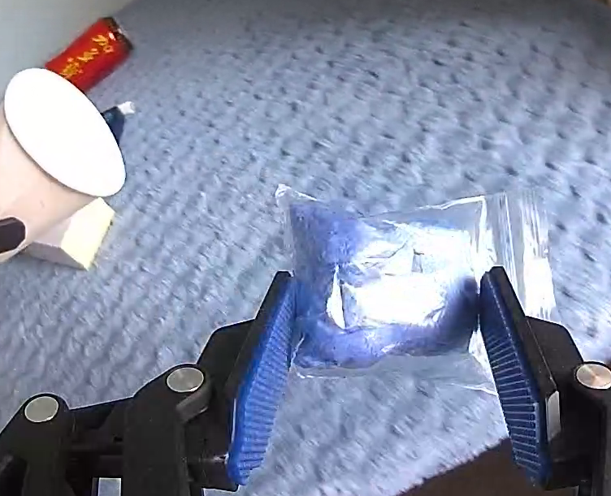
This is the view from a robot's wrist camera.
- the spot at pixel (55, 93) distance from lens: 0.214 meters
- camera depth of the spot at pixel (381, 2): 0.439 meters
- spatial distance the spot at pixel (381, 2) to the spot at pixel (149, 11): 0.361 meters
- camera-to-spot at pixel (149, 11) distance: 0.622 meters
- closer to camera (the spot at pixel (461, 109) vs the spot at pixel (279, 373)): the spot at pixel (279, 373)
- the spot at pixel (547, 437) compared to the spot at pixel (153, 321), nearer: the spot at pixel (547, 437)
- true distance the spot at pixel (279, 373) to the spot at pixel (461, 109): 0.293 meters
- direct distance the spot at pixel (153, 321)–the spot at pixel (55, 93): 0.185 meters
